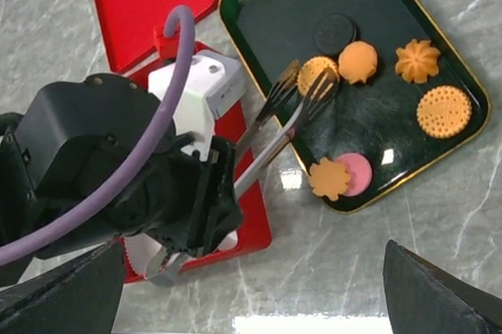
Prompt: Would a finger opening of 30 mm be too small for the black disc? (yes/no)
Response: Yes

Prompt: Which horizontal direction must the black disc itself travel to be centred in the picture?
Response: Left

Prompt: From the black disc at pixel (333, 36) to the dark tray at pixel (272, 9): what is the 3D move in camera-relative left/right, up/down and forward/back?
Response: Left 65 mm, up 48 mm, forward 47 mm

